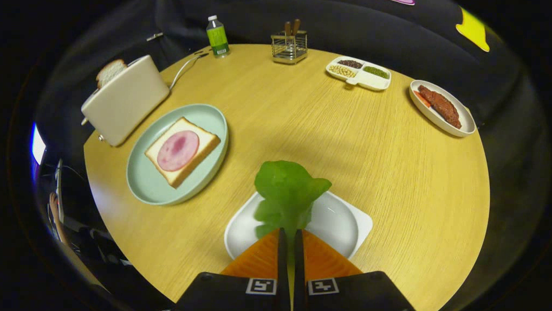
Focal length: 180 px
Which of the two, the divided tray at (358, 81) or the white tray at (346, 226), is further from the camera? the divided tray
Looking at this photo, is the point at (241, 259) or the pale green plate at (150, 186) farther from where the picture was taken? the pale green plate at (150, 186)
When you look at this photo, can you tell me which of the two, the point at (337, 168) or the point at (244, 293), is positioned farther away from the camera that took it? the point at (337, 168)
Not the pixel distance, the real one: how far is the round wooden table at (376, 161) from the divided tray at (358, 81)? around 22.2 centimetres
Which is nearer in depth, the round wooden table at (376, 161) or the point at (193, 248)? the point at (193, 248)
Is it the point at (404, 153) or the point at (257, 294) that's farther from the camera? the point at (404, 153)
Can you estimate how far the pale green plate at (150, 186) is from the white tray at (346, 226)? around 29.7 centimetres
